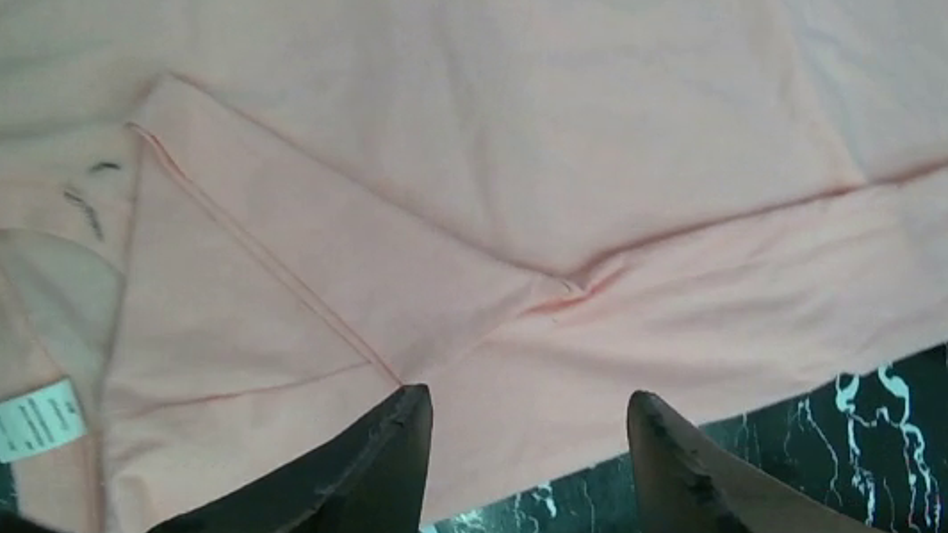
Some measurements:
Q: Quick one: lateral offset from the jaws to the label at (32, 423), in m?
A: 0.209 meters to the left
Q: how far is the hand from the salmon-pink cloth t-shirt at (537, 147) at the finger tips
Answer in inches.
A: 9.4 inches
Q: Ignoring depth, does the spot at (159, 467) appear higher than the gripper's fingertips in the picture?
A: no
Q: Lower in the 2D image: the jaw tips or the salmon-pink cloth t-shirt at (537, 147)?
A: the jaw tips
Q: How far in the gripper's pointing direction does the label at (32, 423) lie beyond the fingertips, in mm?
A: 67 millimeters
